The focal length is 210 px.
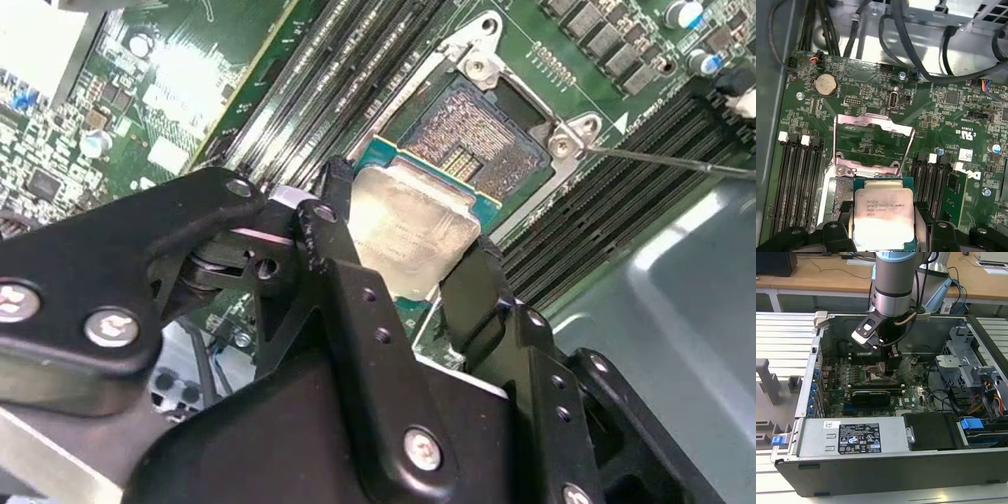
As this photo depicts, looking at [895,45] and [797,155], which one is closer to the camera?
[797,155]

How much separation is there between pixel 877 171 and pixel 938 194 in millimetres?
63

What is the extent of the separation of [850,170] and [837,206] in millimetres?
37

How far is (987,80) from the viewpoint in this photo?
0.19 meters

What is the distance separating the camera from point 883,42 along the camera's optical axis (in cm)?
21.4

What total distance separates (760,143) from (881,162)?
110mm

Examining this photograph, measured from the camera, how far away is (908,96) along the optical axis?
199mm

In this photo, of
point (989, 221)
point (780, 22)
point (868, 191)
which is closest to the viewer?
point (868, 191)

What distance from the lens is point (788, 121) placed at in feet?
0.65

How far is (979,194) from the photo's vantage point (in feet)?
0.68

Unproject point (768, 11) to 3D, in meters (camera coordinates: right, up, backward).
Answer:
(-0.087, 0.088, -0.155)

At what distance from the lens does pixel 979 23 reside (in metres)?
0.22

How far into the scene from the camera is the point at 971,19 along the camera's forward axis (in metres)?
0.13

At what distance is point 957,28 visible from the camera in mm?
214

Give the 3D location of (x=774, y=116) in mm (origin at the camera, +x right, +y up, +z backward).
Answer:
(-101, 9, -191)

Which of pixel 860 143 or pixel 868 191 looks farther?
pixel 860 143

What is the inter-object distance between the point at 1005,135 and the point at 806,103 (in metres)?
0.20

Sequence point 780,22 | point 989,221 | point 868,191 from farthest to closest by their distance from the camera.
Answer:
point 989,221 > point 780,22 > point 868,191

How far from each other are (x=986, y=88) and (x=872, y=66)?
0.11m

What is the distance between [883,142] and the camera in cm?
20.3

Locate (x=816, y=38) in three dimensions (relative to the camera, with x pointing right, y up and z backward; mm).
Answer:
(-69, 92, -216)

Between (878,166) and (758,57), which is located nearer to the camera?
(758,57)

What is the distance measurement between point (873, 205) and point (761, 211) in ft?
0.39
